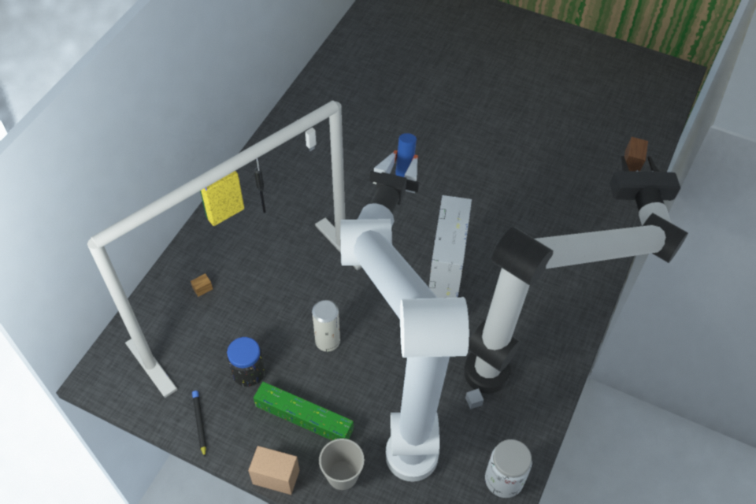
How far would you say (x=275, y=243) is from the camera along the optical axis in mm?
2003

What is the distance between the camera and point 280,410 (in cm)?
172.6

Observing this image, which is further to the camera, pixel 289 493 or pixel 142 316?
pixel 142 316

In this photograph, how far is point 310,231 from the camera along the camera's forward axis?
202.4cm

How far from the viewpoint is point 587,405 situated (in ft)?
8.51

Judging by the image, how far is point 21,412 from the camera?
2.56 m

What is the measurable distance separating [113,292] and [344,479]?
0.57 meters

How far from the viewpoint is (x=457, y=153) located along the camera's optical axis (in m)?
2.16

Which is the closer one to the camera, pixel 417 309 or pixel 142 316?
pixel 417 309

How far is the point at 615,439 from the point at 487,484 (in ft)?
3.27

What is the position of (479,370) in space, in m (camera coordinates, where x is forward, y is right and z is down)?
(1.770, 0.208, 0.244)

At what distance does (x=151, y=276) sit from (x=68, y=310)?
10.39 inches

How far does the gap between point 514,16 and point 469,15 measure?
12.8cm

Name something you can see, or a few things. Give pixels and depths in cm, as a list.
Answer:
- block (201, 285): 190.2 cm
- jar (246, 361): 171.9 cm

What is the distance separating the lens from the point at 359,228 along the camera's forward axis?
1.45m

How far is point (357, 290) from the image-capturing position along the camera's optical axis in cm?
193.3

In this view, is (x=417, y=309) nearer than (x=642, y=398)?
Yes

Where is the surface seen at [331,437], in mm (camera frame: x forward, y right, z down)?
(1721, -94, 370)
